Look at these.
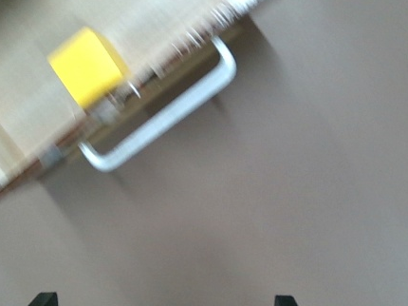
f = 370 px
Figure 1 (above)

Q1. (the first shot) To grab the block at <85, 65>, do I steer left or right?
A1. left

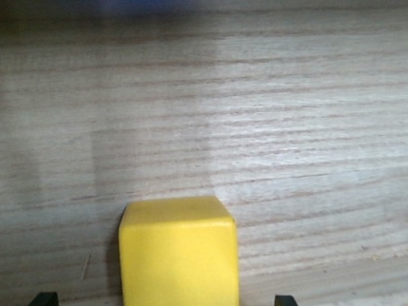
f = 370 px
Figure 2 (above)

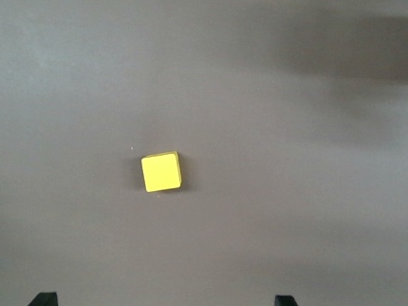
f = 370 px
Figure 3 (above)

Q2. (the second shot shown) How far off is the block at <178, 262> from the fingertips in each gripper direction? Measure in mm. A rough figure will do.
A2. right: 5 / up: 24 / back: 13

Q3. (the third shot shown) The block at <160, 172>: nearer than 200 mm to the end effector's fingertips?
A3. no

